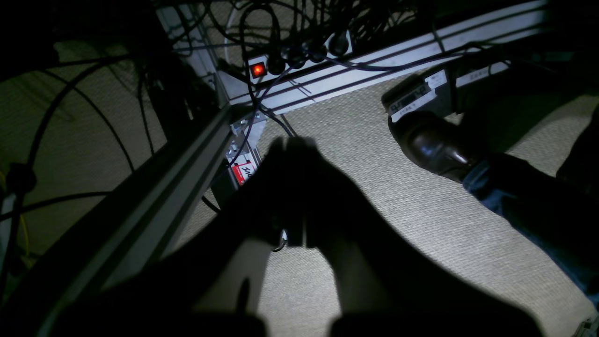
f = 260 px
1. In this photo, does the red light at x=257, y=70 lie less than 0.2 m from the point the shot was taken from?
Nope
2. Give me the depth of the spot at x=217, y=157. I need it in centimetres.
The camera is 41.3 cm from the spot at x=217, y=157.
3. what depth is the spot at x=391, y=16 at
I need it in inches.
18.8 in, roughly.
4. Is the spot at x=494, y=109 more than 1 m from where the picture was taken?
Nope
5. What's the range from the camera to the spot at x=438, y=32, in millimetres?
About 471 mm.
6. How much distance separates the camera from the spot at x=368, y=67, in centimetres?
About 49.9 cm.
